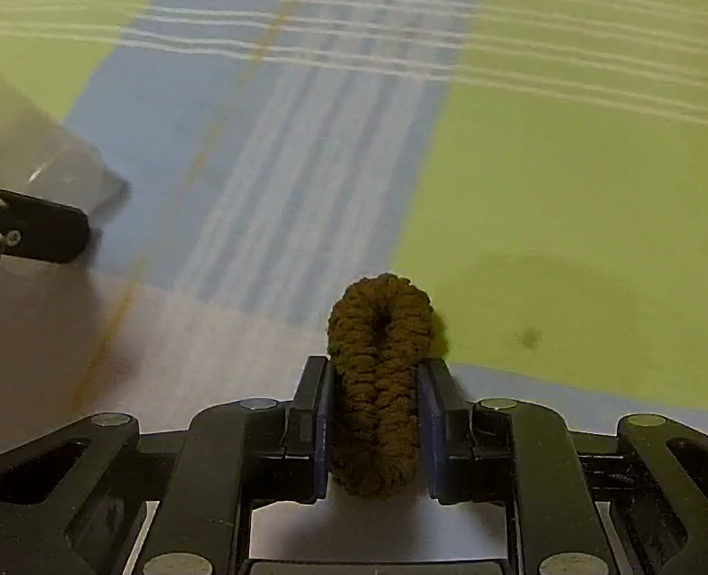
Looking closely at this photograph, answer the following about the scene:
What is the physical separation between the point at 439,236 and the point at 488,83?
62 millimetres

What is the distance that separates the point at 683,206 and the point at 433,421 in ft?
0.404

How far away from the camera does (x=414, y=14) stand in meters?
0.239

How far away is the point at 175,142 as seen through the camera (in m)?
0.226

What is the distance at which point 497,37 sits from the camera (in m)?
0.227

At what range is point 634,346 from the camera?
0.549 feet

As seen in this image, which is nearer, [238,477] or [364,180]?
[238,477]

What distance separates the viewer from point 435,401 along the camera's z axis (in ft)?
0.371

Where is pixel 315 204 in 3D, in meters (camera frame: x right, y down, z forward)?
(-0.012, -0.025, 0.205)

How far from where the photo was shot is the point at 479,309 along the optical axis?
7.08 inches

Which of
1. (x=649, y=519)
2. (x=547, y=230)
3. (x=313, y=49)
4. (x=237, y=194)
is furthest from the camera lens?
(x=313, y=49)

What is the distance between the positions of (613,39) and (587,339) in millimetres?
118

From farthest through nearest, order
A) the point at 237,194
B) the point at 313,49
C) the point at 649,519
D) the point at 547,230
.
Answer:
1. the point at 313,49
2. the point at 237,194
3. the point at 547,230
4. the point at 649,519

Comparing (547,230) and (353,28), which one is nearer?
(547,230)

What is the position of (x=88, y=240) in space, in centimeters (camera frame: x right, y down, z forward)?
(-8.8, -1.4, 21.2)

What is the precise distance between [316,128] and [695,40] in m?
0.143

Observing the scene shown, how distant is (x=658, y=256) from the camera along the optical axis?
17.8 centimetres

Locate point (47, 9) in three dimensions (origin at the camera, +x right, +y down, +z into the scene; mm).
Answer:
(-150, -131, 284)

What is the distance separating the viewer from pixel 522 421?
0.093 meters

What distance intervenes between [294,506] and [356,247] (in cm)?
7.6

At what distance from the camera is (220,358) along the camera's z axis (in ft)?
0.607

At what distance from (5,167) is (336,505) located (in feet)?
0.468

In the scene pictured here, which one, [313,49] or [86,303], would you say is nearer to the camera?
[86,303]
